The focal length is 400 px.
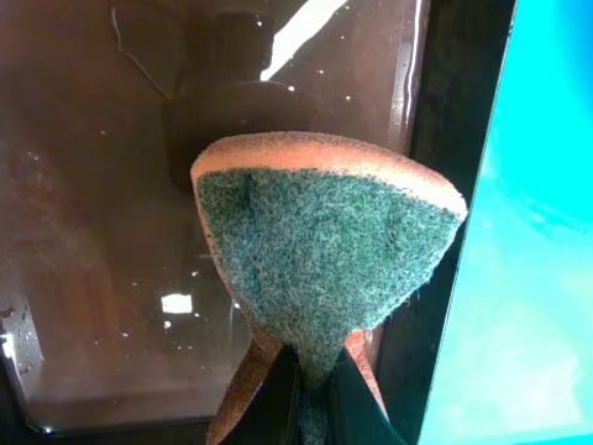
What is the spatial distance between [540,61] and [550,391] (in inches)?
7.66

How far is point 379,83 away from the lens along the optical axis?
0.151 m

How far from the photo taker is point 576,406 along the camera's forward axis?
245mm

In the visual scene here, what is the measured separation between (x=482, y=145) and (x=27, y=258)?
0.568ft

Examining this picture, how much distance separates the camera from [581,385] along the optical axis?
23.7 centimetres

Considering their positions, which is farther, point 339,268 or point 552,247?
point 552,247

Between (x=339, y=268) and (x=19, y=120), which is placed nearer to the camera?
(x=339, y=268)

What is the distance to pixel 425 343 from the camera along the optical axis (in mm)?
165

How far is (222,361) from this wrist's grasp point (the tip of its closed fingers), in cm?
11.2

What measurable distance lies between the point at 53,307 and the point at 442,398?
8.05 inches

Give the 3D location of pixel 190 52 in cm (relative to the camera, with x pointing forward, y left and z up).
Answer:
(13.9, 3.6, 5.8)

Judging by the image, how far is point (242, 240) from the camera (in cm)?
8.6

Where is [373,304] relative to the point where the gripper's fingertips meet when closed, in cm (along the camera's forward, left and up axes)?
(-1.0, -1.3, 1.7)

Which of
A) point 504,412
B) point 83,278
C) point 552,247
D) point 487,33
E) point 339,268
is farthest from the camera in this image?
point 504,412

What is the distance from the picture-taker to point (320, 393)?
3.24 inches

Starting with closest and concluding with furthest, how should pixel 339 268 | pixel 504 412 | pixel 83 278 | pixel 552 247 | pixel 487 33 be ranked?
1. pixel 339 268
2. pixel 487 33
3. pixel 83 278
4. pixel 552 247
5. pixel 504 412

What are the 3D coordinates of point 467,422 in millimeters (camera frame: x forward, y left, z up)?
(237, -104, -121)

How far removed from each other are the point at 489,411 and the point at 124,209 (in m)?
0.232

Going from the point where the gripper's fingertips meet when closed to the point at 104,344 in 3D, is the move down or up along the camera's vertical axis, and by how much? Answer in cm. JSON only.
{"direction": "down", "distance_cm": 2.1}

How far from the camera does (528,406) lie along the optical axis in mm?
239

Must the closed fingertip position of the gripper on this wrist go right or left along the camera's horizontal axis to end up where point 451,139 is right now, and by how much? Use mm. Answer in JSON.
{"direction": "right", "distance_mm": 51}

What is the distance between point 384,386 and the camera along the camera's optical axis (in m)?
0.204

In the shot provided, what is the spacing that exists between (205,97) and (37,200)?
74 millimetres

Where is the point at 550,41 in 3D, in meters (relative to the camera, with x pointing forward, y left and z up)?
(0.152, -0.100, 0.071)

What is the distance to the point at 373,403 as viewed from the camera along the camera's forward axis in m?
0.065

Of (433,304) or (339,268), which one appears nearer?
(339,268)
